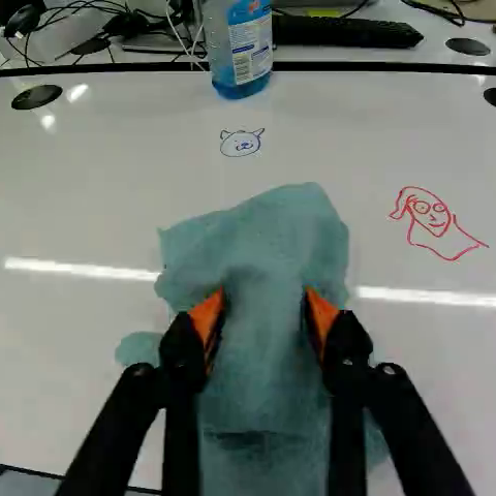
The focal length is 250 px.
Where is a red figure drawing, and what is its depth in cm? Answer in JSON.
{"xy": [435, 231], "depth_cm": 25.4}
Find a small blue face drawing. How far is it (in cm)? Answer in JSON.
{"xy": [238, 144], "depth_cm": 34.5}
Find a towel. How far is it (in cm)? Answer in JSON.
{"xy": [245, 455], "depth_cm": 15.0}
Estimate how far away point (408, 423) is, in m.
0.095
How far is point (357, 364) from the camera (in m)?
0.121
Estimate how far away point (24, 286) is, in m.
0.229
